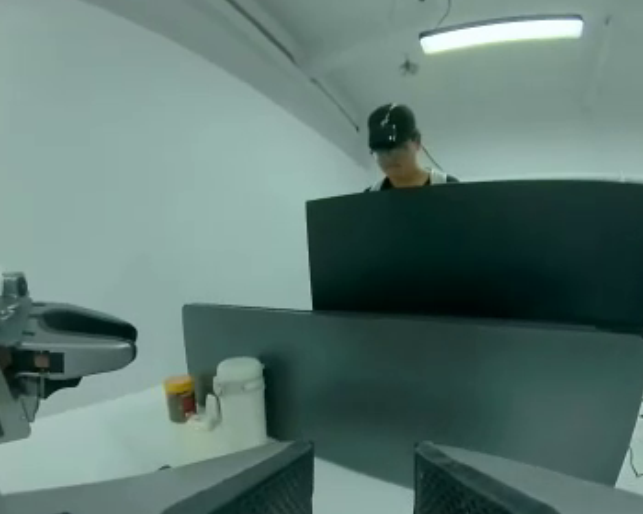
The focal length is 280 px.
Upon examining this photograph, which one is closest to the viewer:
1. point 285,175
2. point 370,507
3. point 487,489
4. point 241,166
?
point 487,489

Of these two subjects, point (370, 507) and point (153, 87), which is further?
point (153, 87)

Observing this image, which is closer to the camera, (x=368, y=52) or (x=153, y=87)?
(x=153, y=87)

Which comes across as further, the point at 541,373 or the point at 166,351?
the point at 166,351

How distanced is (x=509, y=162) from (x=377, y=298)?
3.15 metres

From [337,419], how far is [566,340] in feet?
1.03

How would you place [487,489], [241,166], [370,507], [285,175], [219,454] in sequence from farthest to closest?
[285,175]
[241,166]
[219,454]
[370,507]
[487,489]

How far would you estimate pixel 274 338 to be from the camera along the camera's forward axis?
1.397ft

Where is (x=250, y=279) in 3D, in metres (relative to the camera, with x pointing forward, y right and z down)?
(1.875, -0.481, 0.148)

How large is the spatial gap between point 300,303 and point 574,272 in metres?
2.06

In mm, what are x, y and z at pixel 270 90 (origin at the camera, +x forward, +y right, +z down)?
(2362, -471, -1476)

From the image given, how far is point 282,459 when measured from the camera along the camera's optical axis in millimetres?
81

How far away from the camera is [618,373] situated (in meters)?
0.16

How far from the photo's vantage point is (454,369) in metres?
0.26

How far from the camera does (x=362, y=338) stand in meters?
0.34

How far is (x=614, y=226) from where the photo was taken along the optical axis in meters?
0.27

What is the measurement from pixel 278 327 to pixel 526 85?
3.71 meters

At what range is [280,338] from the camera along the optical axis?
41.9cm

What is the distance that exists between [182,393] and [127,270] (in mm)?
1008

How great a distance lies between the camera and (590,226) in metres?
0.29

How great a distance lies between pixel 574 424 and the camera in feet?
0.58

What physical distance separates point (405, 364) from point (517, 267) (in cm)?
23.5

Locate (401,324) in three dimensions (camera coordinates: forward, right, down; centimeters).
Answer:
(30.8, 9.4, 7.8)
